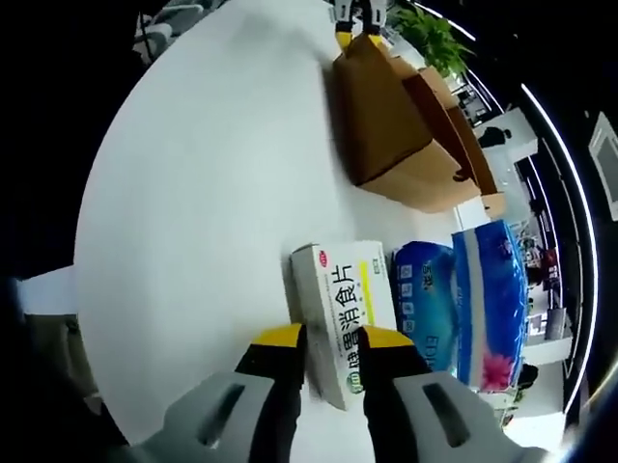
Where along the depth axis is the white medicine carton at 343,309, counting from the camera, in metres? Around 0.123 m.
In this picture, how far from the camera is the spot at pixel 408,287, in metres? Close to 0.173 m.
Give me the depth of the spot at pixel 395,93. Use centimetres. About 15.8 cm from the camera.
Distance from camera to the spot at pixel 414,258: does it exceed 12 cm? Yes
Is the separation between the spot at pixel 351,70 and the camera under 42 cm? Yes
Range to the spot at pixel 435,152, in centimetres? The depth is 14.1 cm.
